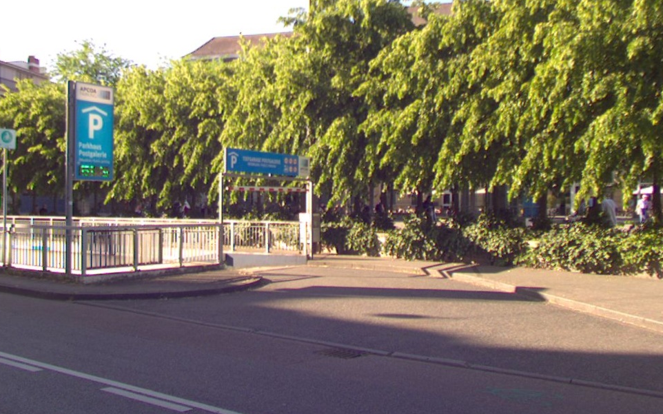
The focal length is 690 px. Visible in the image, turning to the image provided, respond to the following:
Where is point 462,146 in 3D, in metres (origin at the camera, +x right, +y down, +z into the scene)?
(3.04, -1.40, 16.79)

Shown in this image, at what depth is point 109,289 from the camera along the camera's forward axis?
12.1 metres

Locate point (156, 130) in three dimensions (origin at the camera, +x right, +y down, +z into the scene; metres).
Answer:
(-7.03, -3.00, 27.02)

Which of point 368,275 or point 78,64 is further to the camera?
point 78,64

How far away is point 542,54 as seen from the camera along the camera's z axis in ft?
50.7

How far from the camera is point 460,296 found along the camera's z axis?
12254 millimetres

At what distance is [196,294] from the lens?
1208 centimetres

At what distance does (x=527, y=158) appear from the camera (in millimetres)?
15411

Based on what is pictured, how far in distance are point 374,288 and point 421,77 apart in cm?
627

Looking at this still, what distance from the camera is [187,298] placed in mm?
11920

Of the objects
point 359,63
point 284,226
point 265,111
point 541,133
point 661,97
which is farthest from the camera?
point 284,226

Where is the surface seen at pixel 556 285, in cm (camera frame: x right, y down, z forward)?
(405, 138, 1321)

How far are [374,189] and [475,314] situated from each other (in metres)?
10.2

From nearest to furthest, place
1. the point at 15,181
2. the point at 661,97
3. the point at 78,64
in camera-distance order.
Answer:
the point at 661,97
the point at 15,181
the point at 78,64

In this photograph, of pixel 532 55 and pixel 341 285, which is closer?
pixel 341 285

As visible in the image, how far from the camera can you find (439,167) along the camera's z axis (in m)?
16.8

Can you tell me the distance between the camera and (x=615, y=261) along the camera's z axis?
14810mm

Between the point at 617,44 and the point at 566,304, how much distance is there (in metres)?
5.69

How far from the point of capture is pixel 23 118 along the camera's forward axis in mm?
31606

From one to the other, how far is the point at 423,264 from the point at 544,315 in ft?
23.9

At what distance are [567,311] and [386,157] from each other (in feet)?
24.5

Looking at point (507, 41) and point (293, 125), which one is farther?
point (293, 125)

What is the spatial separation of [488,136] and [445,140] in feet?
5.48
